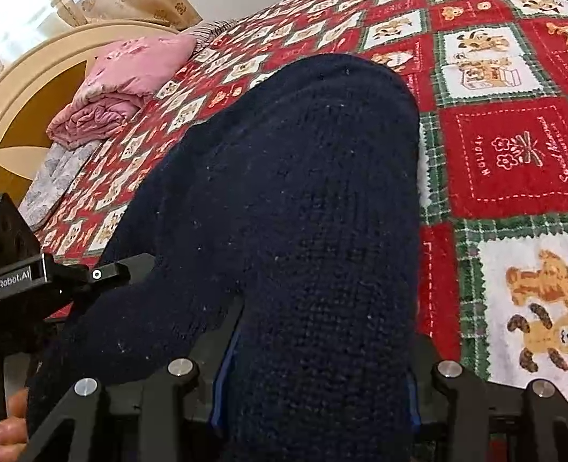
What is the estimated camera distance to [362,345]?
0.076 m

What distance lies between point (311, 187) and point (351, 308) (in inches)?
1.94

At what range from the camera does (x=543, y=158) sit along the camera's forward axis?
131 mm

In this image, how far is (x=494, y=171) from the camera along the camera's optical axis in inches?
5.73

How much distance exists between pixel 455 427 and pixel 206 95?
2.000 ft

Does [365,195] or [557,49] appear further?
[557,49]

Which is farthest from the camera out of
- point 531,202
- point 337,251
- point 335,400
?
point 531,202

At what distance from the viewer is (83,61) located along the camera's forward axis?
45.09 inches

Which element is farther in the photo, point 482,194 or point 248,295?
point 482,194

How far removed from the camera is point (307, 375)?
73mm

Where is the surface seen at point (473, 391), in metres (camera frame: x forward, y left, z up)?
(0.060, -0.043, -0.038)

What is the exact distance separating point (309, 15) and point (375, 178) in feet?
2.200

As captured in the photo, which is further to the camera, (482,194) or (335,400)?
(482,194)

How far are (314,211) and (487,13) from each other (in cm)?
33.9

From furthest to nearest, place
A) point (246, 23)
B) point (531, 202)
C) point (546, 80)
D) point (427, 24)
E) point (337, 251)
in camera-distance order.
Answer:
point (246, 23) → point (427, 24) → point (546, 80) → point (531, 202) → point (337, 251)

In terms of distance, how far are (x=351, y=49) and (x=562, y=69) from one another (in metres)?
0.254

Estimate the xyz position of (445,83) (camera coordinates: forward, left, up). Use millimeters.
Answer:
(214, -123, 114)

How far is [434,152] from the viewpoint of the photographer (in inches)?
6.95

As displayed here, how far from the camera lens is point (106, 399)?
0.067 metres

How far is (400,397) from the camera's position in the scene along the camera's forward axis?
6.7 centimetres

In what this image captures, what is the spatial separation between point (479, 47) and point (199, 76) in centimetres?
71.3

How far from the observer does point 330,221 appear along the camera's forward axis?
0.102 m

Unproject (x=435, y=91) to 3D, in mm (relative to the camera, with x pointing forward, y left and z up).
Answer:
(213, -113, 105)
